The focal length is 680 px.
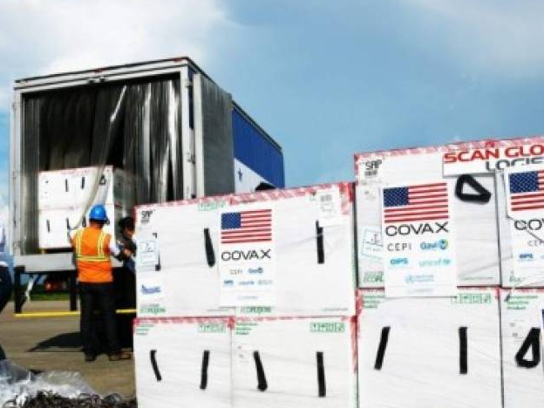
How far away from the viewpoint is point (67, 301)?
1233 inches

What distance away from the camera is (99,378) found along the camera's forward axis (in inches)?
276

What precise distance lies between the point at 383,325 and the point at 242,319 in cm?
81

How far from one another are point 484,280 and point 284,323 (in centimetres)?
109

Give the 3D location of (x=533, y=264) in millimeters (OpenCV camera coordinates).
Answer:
(1308, 303, 3438)

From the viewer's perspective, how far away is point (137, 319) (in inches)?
173

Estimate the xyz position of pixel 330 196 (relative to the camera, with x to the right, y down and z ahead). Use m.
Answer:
(0.33, -0.04, 3.82)

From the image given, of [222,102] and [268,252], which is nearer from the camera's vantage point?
[268,252]

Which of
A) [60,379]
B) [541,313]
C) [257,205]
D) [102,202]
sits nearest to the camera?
[541,313]

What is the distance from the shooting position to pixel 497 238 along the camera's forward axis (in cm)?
351

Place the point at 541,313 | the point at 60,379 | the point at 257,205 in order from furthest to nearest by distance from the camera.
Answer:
1. the point at 60,379
2. the point at 257,205
3. the point at 541,313

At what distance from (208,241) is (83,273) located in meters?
4.23

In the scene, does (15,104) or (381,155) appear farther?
(15,104)

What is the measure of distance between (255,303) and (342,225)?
70 cm

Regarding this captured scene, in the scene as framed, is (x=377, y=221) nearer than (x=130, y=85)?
Yes

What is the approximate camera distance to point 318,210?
384cm

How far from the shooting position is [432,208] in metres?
3.64

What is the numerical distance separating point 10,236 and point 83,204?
1144mm

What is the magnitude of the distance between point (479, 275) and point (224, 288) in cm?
147

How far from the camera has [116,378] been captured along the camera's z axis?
6985 millimetres

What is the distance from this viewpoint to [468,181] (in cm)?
358

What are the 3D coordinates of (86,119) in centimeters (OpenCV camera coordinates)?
(-240, -109, 884)

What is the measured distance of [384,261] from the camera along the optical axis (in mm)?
3712
